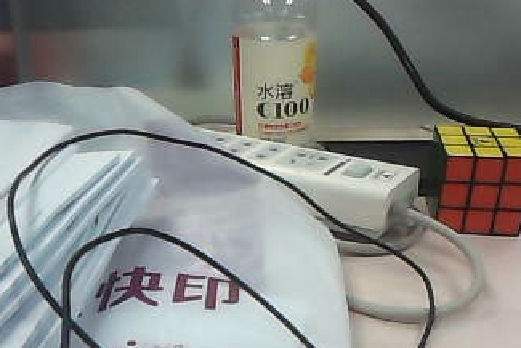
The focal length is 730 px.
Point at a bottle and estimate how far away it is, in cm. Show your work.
Position in the image: (274, 12)
Edges: (234, 18), (315, 18)
Apparent size = 315 - 234 = 81 px
Actual size: about 6.0 cm
Distance = focal length * actual size / apparent size = 730 * 6.0 / 81 = 54.1 cm
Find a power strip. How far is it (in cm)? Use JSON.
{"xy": [359, 191], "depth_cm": 45.9}
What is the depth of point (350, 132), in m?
0.677
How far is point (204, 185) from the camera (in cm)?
44.9
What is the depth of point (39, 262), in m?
0.313
